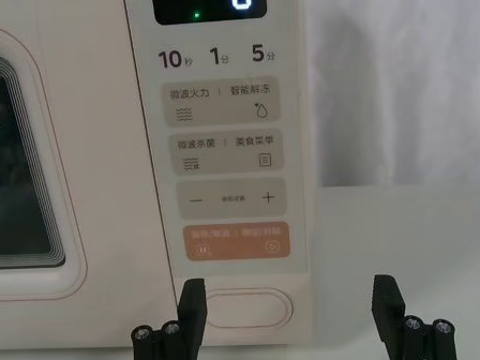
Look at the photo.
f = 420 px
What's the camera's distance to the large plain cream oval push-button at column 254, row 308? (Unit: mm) ~250 mm
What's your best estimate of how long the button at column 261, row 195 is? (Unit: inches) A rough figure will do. ~2 in
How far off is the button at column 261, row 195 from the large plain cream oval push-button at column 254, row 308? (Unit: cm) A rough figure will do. ~7 cm
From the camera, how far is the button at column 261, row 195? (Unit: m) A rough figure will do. ~0.23 m
